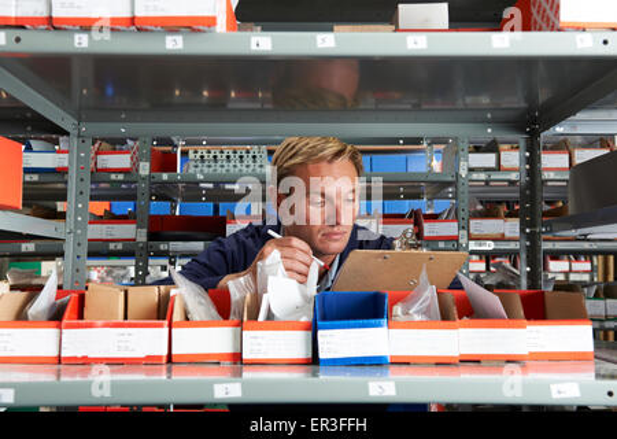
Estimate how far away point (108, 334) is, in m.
0.922
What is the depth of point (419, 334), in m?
0.912
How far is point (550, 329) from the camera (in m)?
0.976
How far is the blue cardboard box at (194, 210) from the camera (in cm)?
566.4
